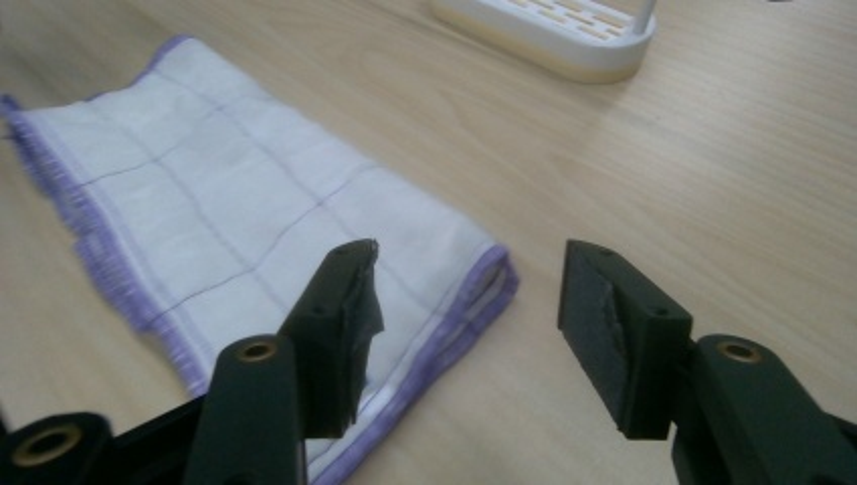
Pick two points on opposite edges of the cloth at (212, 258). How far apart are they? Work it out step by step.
Physical size ≈ 13.0 cm
Edges: (158, 334), (312, 121)
Size in pixels = √((312 - 158)² + (334 - 121)²) = 263 px
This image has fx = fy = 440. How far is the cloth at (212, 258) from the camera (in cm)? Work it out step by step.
Depth = focal length × physical size / size in pixels = 440 × 13.0 / 263 = 21.7 cm
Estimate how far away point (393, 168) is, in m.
0.238
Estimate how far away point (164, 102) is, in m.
0.254
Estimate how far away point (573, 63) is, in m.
0.266
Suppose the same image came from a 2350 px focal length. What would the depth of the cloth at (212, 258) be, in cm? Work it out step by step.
Depth = focal length × physical size / size in pixels = 2350 × 13.0 / 263 = 116.2 cm
